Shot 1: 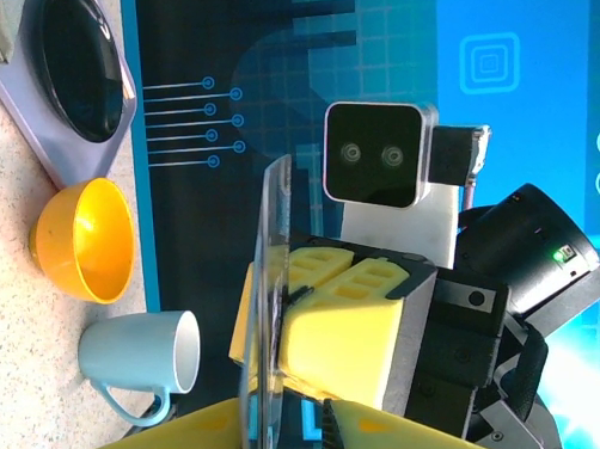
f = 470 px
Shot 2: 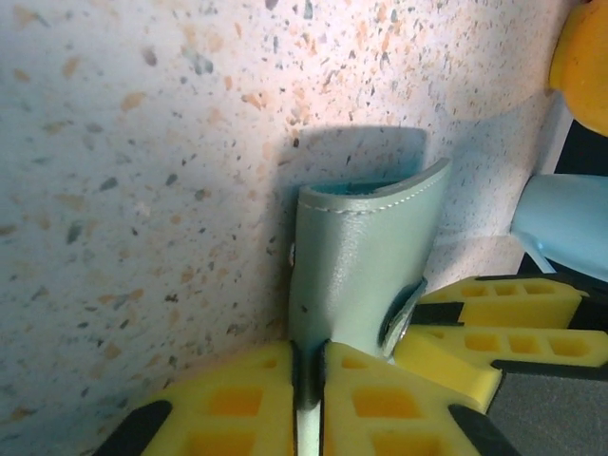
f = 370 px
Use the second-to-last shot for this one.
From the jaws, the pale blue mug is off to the left as seen in the photo.
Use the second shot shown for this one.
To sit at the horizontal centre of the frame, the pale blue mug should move left.
